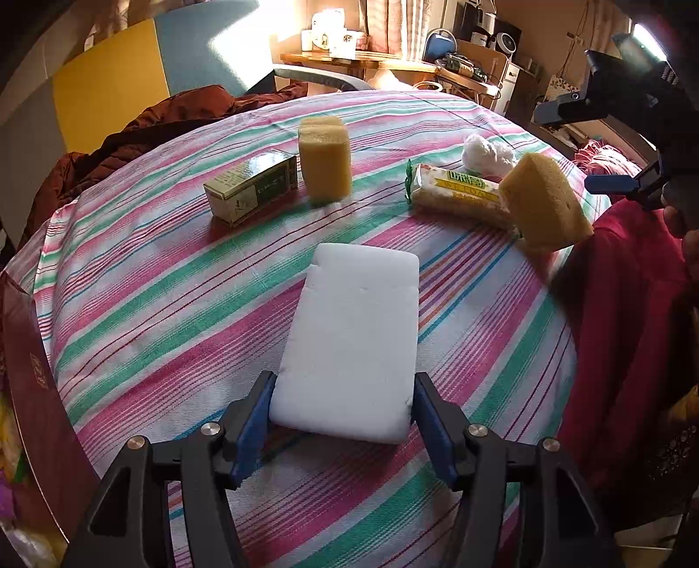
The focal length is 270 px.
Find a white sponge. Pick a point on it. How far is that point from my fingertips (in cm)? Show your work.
Where the fingertips would meet: pixel (342, 375), depth ≈ 13.1 cm
White sponge: pixel (349, 344), depth ≈ 11.3 cm
Ahead = object depth - fingertip depth = 11.3 - 13.1 = -1.8 cm
Right of the fingertips ≈ 0.3 cm
Down from the fingertips ≈ -1.8 cm
Straight-line distance = √(ahead² + right² + down²) = √((-1.8)² + 0.3² + (-1.8)²) = 2.6 cm
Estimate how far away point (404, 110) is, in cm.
35.4
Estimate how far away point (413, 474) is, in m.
0.100
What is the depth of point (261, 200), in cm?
18.8
